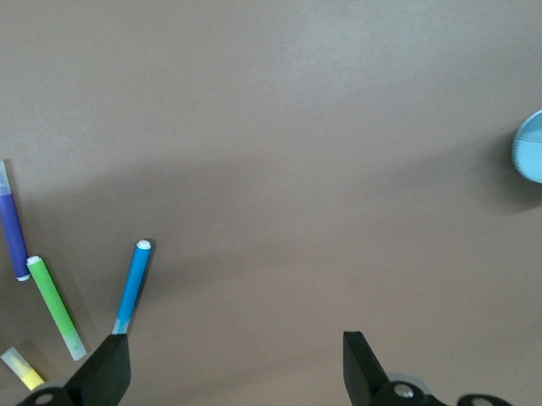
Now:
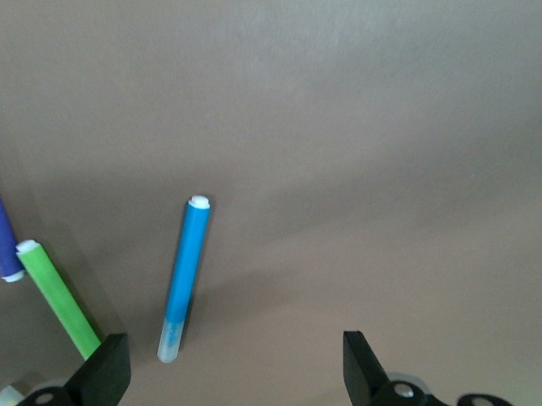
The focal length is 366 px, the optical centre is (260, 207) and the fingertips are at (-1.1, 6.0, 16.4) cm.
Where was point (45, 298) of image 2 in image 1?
[40, 292]
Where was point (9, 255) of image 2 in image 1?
[22, 264]
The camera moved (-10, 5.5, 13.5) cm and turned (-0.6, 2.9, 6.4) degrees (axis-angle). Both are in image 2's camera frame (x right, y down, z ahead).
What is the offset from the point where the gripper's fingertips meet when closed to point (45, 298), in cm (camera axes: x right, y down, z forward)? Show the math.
Same point in image 1: (40, 292)
Lens distortion: small
Without the rotation = (40, 292) rotated by (0.6, -2.9, -6.4) degrees = (26, 316)
Shift in x = 26 - 45 = -19 px
Pixels from centre = 26 - 260 = -234 px
Depth = (focal length * move right - pixels from centre * move ahead) / shift = (366 * (-10) - (-234) * 13.5) / (-19) = (-3660 - (-3159)) / (-19) = -501 / (-19) = 26.4 cm
Right of the camera ~ -15.8 cm
Down from the camera ~ 6.6 cm
Offset = (right, down, depth) - fingertips = (-15.8, 6.6, 26.4) - (-1.1, 6.0, 16.4) = (-14.7, 0.6, 10.0) cm
If I closed now, would that point be between the fingertips? no
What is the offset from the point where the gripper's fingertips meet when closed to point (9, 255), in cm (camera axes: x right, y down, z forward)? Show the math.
Same point in image 1: (22, 264)
Lens distortion: small
Without the rotation = (22, 264) rotated by (0.6, -2.9, -6.4) degrees = (3, 290)
Shift in y = 290 - 255 = 35 px
Pixels from centre = 290 - 207 = 83 px
Depth = (focal length * move down - pixels from centre * move ahead) / shift = (366 * 5.5 - 83 * 13.5) / 35 = (2013 - 1120.5) / 35 = 892.5 / 35 = 25.5 cm
Right of the camera ~ -17.8 cm
Down from the camera ~ 3.4 cm
Offset = (right, down, depth) - fingertips = (-17.8, 3.4, 25.5) - (-1.1, 6.0, 16.4) = (-16.7, -2.6, 9.1) cm
If I closed now, would that point be between the fingertips? no
